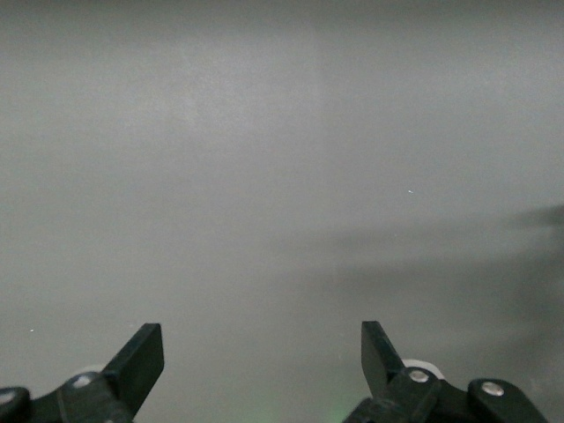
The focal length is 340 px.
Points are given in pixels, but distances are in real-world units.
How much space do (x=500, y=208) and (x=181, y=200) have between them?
0.540 metres

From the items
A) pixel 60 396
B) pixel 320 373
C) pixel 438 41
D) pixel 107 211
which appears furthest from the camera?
pixel 320 373

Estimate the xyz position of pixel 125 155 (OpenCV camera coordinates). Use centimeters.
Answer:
(-26.5, -9.9, 56.5)

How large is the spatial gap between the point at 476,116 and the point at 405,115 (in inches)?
4.51

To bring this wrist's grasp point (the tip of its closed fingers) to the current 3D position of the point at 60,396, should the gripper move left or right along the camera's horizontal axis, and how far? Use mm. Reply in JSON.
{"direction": "left", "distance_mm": 55}

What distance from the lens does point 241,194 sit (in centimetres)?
57.5

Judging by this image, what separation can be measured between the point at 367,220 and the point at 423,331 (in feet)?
0.765

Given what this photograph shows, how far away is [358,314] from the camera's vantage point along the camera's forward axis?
0.612 meters

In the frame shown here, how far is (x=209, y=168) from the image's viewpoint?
0.568 meters

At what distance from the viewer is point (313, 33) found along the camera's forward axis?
528 mm

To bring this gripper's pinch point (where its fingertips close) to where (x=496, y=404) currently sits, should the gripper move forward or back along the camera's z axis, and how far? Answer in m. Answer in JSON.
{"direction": "back", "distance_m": 0.073}

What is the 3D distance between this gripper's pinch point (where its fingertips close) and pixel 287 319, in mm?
468

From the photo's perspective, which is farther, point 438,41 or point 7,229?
point 7,229

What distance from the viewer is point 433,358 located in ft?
2.054

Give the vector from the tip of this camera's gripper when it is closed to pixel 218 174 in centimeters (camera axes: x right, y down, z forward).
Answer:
(-10.1, -13.0, 40.5)

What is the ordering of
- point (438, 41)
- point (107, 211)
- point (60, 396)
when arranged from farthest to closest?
point (107, 211)
point (438, 41)
point (60, 396)

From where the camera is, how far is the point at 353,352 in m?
0.625

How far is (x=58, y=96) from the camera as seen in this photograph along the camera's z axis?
54.9cm

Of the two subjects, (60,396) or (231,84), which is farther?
(231,84)

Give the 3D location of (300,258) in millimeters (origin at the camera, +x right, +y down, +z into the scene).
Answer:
(28, 75, 594)

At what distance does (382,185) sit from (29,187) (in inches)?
23.57

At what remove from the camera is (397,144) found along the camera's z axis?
55.8cm

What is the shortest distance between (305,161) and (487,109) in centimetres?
30.5

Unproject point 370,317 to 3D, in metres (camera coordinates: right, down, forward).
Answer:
(0.154, 0.184, 0.613)

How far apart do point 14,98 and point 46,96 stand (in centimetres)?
5.2

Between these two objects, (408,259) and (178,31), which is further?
(408,259)

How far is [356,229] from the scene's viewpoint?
58.4cm
